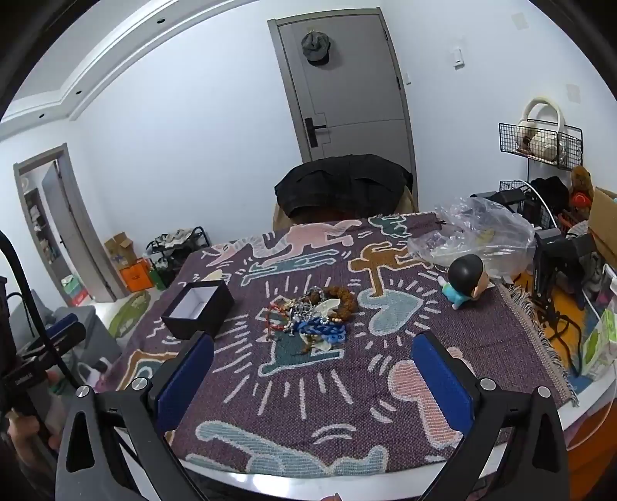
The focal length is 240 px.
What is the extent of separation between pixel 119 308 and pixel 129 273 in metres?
0.443

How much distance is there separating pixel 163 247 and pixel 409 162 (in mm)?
2233

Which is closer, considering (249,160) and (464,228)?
(464,228)

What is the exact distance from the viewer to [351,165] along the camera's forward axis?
0.806 metres

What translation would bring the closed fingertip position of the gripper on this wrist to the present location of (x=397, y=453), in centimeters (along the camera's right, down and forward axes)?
(8.9, 16.2, 5.1)

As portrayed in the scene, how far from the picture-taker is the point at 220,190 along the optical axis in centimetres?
182.1

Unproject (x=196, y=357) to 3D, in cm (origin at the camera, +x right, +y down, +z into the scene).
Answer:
(-4.9, 3.9, 8.8)

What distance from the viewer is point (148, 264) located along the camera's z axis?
2124 mm

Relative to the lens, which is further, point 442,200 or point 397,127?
point 397,127

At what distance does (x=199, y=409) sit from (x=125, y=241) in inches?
102.90

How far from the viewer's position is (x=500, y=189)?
555mm

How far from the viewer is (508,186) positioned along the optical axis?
1.707 ft

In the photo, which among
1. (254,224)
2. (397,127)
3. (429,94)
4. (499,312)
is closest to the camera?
(499,312)

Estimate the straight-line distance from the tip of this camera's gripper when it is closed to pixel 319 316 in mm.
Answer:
238

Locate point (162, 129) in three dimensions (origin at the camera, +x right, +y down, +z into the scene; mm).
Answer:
(-1282, -1168, 1493)

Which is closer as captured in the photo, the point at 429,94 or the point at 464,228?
the point at 464,228

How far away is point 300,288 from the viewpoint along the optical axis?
1.552 ft

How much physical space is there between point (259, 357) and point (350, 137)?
5.582 ft

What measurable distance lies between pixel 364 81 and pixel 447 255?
1.655 metres

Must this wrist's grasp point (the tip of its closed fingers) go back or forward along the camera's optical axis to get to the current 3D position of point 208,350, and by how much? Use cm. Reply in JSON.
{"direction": "back", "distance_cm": 3.0}

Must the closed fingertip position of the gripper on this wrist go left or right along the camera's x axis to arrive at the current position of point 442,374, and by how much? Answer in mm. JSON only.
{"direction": "right", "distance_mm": 50}

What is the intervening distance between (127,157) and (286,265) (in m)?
2.243

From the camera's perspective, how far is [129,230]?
2.001m

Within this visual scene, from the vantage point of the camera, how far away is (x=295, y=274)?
0.520 m

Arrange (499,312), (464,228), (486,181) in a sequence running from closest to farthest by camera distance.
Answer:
(499,312)
(464,228)
(486,181)

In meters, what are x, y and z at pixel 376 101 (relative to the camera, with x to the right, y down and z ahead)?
(0.476, -1.223, 1.417)

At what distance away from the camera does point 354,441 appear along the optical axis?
0.679 feet
